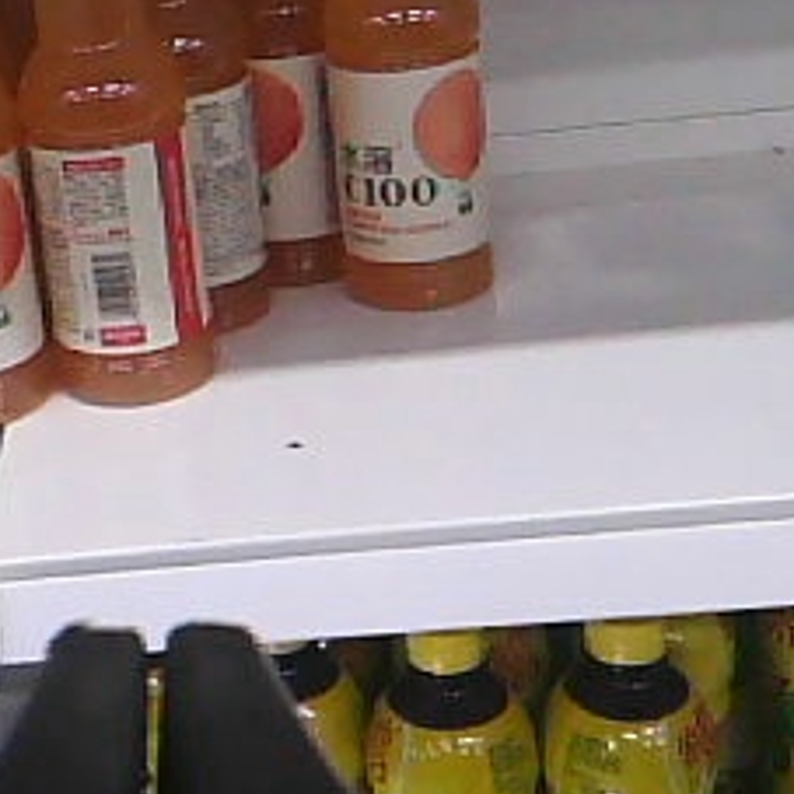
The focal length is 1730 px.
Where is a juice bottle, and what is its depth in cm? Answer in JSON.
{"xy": [403, 5], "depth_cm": 68.4}
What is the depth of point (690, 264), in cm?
73.7
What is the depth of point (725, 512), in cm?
55.4
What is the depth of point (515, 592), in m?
0.560
